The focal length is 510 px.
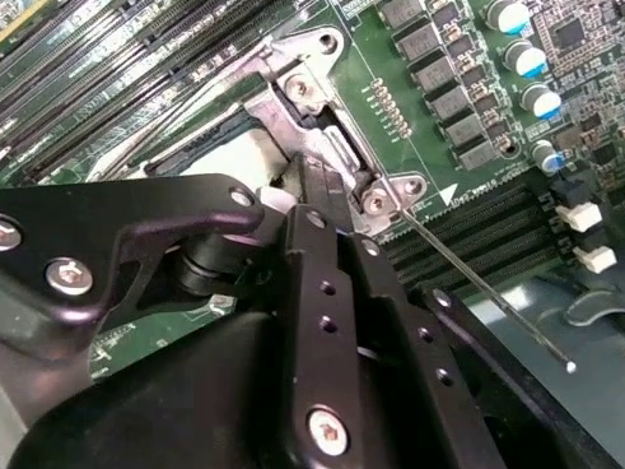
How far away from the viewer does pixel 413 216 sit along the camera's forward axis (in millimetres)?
178

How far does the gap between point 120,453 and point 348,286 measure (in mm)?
55

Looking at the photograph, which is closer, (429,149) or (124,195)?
(124,195)

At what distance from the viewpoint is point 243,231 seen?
118mm

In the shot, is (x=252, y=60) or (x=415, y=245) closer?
(x=252, y=60)

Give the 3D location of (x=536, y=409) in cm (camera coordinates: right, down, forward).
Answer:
(4.3, 3.4, 10.1)

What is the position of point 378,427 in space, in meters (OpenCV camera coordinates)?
(0.010, 0.030, 0.081)

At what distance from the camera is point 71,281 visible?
71 mm

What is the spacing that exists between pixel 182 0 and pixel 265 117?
0.127ft

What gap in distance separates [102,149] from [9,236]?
0.090m

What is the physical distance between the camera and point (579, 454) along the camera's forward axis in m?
0.093

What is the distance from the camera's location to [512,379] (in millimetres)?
107

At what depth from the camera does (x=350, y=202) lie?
16.9cm

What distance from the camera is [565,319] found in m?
0.187

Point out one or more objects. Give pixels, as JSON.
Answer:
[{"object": "thin lever rod", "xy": [479, 282]}]

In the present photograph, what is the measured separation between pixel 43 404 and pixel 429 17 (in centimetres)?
13.0

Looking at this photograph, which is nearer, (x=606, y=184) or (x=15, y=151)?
(x=15, y=151)

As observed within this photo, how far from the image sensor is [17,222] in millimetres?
74
